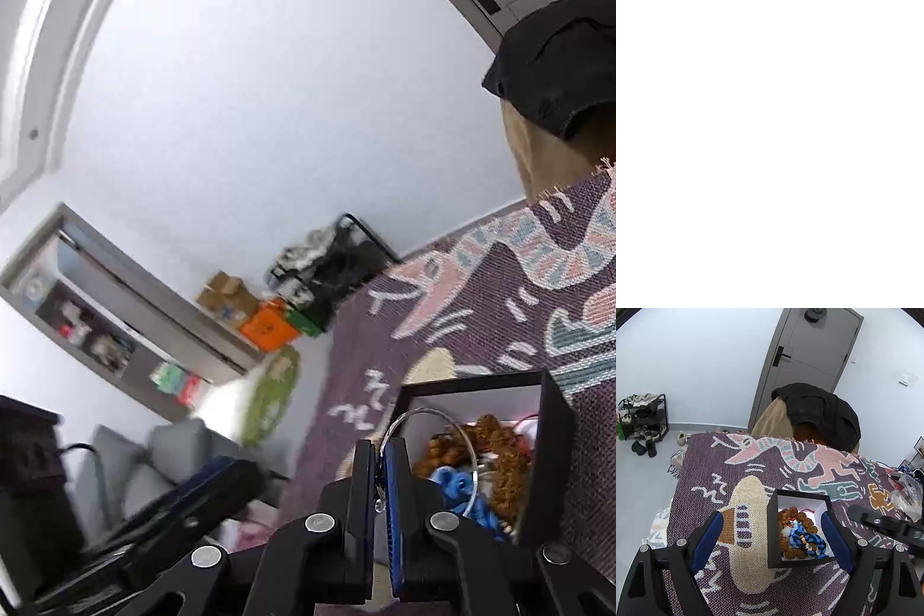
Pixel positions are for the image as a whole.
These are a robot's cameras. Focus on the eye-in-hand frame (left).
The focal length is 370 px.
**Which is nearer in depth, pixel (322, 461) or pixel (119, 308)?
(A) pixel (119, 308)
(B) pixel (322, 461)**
B

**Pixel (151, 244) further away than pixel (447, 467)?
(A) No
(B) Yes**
B

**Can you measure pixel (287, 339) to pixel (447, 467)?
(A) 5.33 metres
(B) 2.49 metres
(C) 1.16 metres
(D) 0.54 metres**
B

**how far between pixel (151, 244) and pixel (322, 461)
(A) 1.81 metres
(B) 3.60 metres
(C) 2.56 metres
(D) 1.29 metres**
C

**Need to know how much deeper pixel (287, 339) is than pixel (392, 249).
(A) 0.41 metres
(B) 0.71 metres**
B

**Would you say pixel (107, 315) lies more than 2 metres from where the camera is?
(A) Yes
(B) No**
A

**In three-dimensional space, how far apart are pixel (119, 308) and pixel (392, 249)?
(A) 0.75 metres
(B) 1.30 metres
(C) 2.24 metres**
C

